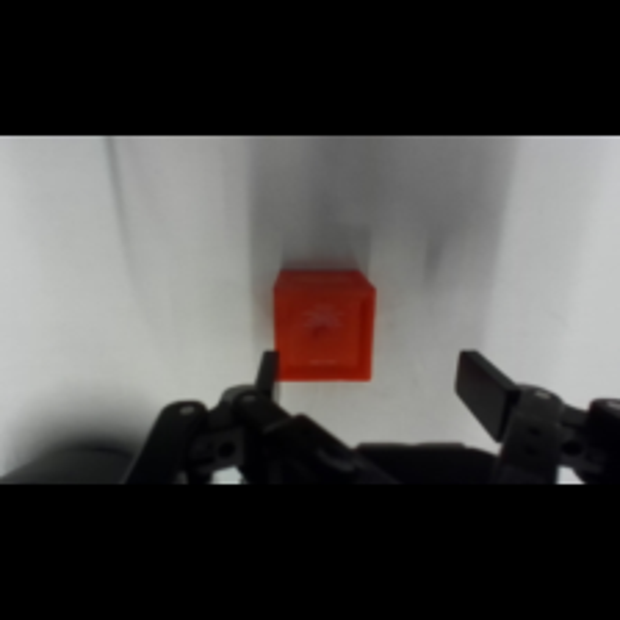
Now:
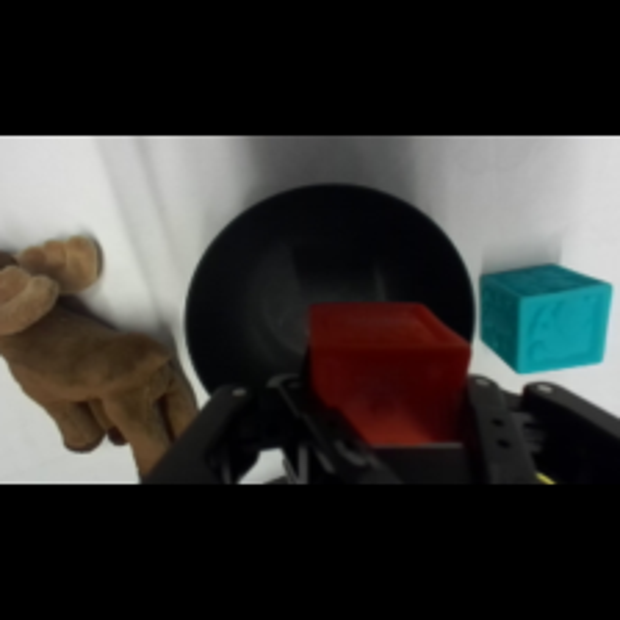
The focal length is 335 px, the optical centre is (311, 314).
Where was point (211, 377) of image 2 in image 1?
out of view
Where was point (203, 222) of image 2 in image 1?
[3, 430]
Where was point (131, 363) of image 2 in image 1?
out of view
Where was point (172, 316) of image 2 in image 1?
out of view
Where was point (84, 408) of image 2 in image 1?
out of view
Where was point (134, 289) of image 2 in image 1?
out of view
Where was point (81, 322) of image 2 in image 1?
out of view
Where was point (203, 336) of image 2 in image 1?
out of view
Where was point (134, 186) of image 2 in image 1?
out of view
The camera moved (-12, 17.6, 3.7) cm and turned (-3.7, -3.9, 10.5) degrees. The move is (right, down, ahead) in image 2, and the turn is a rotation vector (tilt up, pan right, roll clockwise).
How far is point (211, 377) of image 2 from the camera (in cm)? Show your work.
Same point in image 1: out of view, so can't triangulate
Depth by eye: about 21.7 cm
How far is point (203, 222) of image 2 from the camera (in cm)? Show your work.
Same point in image 1: (3, 430)
Lens distortion: small
Without the rotation = (3, 430) rotated by (3.7, 3.9, -10.5) degrees = (71, 448)
Parallax in y = 448 - 222 = 226 px
Pixels from centre = 448 - 314 = 134 px
Depth = (focal length * move down - pixels from centre * move ahead) / parallax = (335 * 17.6 - 134 * 3.7) / 226 = (5896 - 495.8) / 226 = 5400.2 / 226 = 23.9 cm
